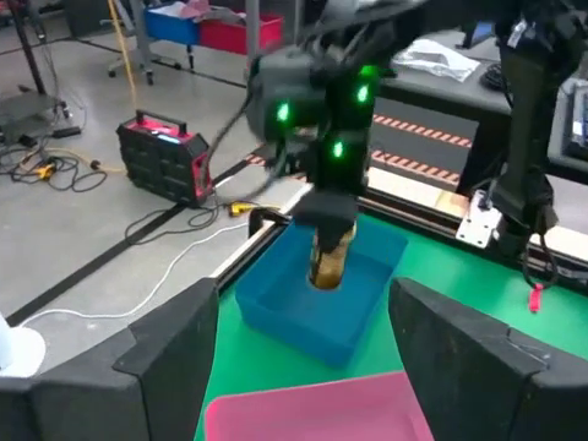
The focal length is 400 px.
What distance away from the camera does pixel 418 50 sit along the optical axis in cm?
116.7

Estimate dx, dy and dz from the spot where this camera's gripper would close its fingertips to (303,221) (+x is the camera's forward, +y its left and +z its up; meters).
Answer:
(0.285, -0.005, 0.019)

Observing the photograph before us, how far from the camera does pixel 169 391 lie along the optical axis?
0.225 feet

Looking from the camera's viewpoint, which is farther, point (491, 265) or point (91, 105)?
point (91, 105)

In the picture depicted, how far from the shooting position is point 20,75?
3.57 meters

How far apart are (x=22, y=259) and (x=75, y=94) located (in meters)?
2.16

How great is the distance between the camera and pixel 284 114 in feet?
1.20

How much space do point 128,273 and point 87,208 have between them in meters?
0.62

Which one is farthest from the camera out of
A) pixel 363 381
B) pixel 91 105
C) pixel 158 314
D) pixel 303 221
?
pixel 91 105

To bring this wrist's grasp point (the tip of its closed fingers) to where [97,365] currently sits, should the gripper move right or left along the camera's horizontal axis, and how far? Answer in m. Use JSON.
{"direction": "left", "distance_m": 0.033}

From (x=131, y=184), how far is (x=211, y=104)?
4.298 ft

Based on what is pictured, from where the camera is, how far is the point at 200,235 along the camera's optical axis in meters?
2.02

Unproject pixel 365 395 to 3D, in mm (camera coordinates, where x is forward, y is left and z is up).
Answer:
(480, -85, -210)

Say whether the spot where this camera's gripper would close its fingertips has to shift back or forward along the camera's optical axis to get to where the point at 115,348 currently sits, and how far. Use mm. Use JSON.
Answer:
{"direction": "back", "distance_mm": 45}

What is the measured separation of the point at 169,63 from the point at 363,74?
4325 millimetres

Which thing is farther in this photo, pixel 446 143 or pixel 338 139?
pixel 446 143

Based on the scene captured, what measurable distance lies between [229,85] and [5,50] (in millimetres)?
2592

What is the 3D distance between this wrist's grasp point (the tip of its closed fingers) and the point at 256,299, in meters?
0.53

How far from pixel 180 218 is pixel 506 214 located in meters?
1.75

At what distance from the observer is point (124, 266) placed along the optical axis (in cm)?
182.7

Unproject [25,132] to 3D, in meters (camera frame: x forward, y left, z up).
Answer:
(2.776, 1.974, 0.644)

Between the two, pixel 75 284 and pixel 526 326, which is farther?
pixel 75 284

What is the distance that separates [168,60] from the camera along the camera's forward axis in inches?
164.98

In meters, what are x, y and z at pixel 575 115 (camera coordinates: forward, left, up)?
(1.030, -0.700, 0.262)

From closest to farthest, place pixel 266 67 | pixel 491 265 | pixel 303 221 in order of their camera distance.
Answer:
pixel 266 67
pixel 303 221
pixel 491 265

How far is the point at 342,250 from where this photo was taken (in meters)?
0.49

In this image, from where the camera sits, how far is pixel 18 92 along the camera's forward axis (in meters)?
3.27
